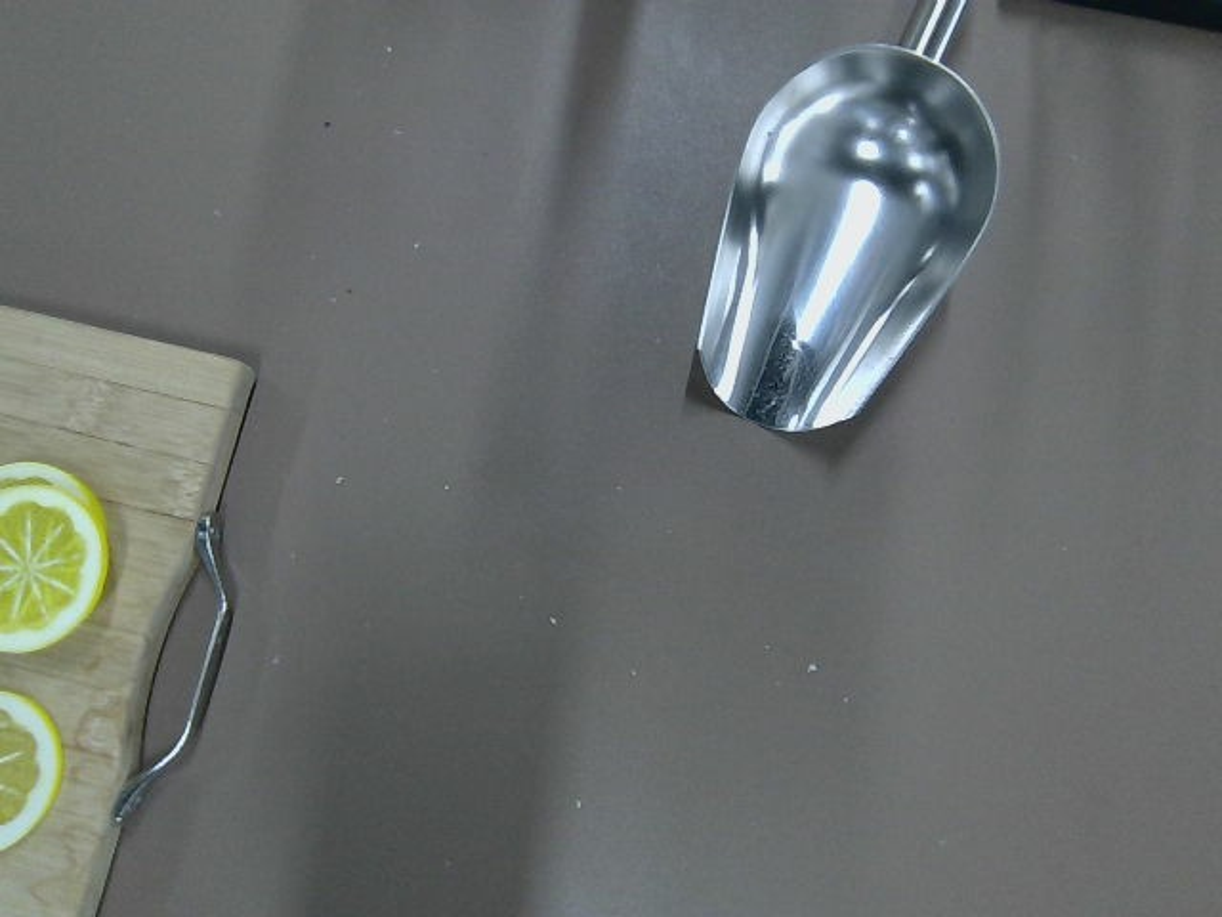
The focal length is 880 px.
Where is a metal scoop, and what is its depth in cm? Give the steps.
Location: (850, 241)
Endpoints: (739, 164), (968, 255)
Size in pixels = sqrt((968 - 739)**2 + (255 - 164)**2) = 246 px
True size ~ 9.4 cm
Depth = focal length * true size / size in pixels = 880 * 9.4 / 246 = 33.6 cm
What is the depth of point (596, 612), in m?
0.348
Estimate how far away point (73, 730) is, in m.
0.324
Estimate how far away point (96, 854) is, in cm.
32.3
